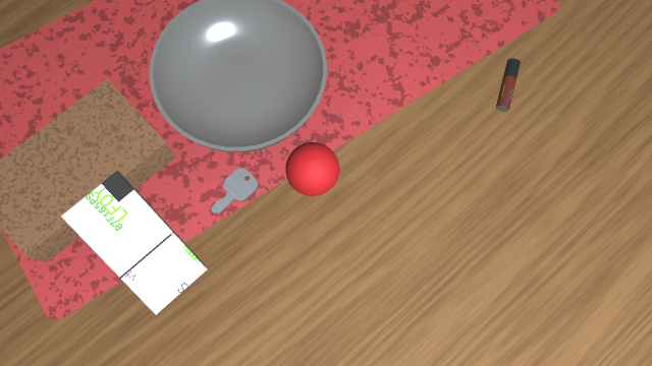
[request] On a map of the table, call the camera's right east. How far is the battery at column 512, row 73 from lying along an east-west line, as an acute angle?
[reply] About 73°.
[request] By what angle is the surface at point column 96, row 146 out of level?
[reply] About 0°.
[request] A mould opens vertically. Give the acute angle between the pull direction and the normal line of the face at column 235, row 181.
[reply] About 0°.
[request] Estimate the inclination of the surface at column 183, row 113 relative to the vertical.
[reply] About 47°.
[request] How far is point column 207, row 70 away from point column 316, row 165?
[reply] About 13.1 centimetres.
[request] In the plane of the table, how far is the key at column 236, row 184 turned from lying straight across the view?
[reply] About 47°.
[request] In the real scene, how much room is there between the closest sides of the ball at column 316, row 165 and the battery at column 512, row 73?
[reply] About 13.8 centimetres.
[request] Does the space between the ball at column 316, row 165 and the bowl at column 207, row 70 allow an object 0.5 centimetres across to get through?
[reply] Yes.
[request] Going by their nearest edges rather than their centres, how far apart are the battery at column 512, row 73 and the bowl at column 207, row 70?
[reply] About 13.9 centimetres.
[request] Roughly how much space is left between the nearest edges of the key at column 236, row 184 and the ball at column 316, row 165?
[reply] About 2.5 centimetres.
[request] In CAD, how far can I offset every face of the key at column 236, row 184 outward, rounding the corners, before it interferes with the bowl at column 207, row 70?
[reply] About 1.7 centimetres.
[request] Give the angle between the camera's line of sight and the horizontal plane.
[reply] About 74°.
